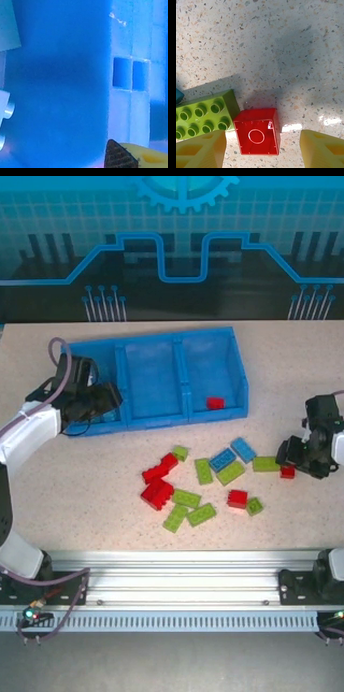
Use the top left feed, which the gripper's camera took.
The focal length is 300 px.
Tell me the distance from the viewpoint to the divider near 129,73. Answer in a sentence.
The image puts the divider near 129,73 at a depth of 12.0 centimetres.

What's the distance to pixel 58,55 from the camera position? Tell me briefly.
The range from the camera to pixel 58,55 is 14.4 centimetres.

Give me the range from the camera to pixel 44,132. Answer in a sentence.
Relative to the camera, pixel 44,132 sits at a depth of 15.0 centimetres.

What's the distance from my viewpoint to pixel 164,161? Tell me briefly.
Pixel 164,161 appears at a camera distance of 8.3 centimetres.

